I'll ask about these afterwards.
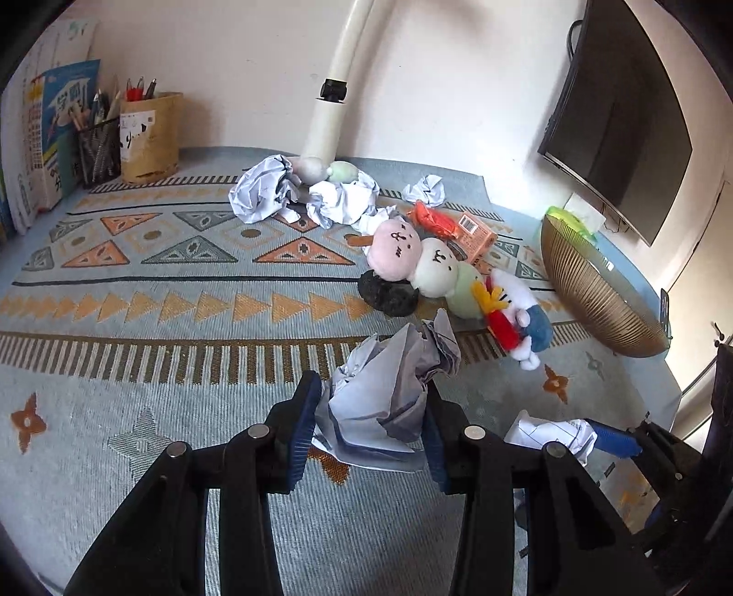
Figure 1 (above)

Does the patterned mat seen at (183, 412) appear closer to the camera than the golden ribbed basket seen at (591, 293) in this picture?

yep

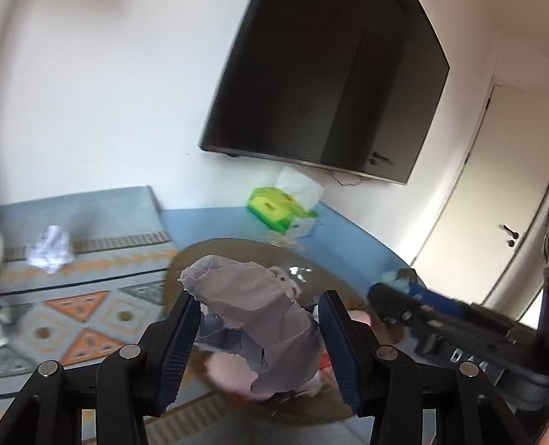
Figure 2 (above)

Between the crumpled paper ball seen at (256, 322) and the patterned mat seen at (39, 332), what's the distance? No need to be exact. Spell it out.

twenty-six centimetres

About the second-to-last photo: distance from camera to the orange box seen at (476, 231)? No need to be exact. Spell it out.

twenty-five centimetres

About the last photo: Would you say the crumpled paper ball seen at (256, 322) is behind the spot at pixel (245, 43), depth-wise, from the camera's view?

nope

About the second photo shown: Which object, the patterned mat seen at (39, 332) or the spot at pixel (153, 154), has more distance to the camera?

the spot at pixel (153, 154)

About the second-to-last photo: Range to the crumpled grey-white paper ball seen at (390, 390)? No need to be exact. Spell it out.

nine centimetres

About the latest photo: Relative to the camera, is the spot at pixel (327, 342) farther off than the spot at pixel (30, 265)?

nope

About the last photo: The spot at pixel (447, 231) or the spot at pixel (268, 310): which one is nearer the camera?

the spot at pixel (268, 310)

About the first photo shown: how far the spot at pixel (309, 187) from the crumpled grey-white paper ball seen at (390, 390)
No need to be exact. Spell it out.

twenty-two centimetres

